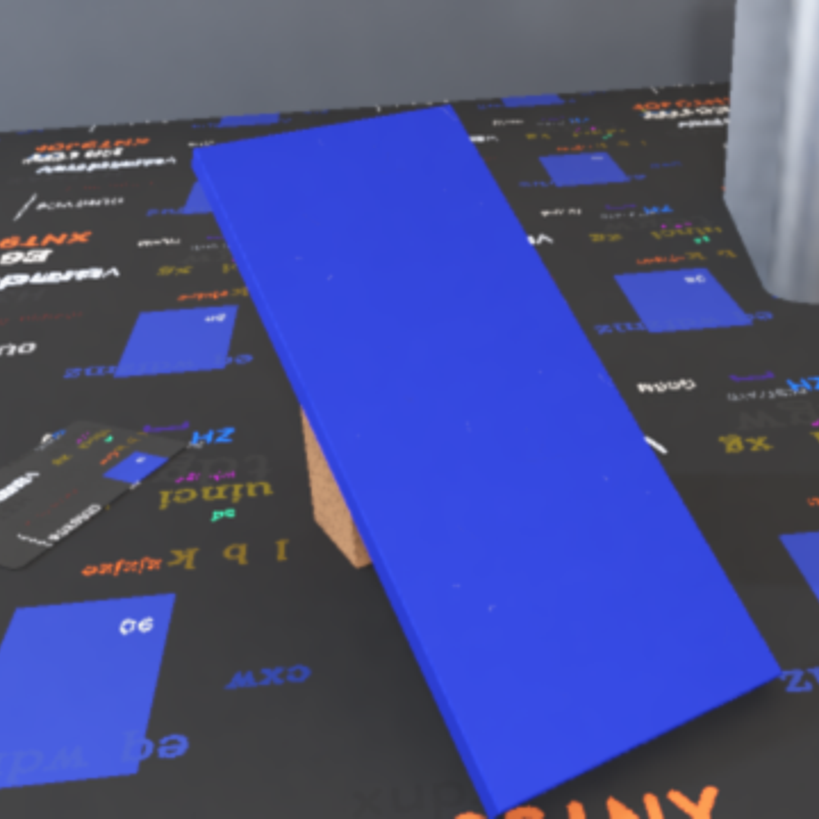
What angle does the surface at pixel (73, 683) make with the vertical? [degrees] 90
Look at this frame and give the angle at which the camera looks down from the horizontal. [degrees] 27
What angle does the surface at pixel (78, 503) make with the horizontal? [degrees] 0
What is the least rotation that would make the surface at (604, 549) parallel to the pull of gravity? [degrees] 54
